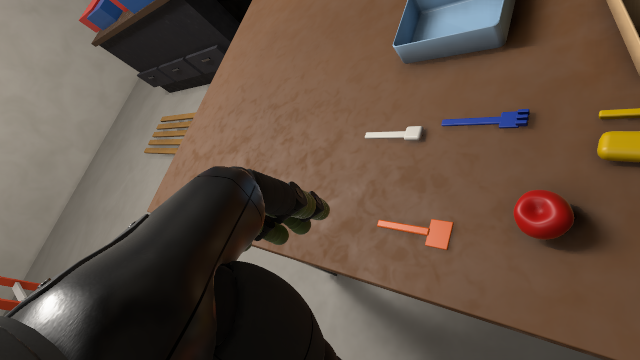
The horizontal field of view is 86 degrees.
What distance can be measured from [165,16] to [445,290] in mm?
3001

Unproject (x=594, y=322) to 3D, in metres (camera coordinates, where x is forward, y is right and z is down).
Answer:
(0.342, 0.274, 0.142)

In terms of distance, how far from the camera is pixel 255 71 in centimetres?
101.7

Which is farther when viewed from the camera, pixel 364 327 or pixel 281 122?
pixel 364 327

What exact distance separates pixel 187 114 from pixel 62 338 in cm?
371.9

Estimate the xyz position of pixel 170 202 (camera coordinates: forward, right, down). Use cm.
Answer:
(11.0, -4.8, 0.7)

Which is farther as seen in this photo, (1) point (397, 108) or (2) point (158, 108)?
(2) point (158, 108)

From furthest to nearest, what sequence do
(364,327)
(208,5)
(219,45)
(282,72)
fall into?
(219,45), (208,5), (364,327), (282,72)

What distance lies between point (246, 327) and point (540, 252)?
0.411 m

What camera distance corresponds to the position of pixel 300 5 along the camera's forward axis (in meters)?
1.027

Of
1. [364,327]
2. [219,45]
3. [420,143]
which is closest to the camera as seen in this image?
[420,143]

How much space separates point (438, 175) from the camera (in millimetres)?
513

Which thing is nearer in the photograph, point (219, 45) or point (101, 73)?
point (219, 45)

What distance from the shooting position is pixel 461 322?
4.068 feet

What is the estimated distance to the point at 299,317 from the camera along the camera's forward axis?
103 millimetres

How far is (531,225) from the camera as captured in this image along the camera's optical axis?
378 millimetres

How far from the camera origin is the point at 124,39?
327.9cm

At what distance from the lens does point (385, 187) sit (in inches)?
22.09

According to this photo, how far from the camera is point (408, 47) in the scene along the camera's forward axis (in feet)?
1.994

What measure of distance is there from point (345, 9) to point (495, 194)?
25.03 inches

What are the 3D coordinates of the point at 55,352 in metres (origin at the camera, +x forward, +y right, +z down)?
(0.060, -0.046, 0.030)

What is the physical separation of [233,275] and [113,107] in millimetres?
5972

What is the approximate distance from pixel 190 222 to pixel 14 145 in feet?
18.714
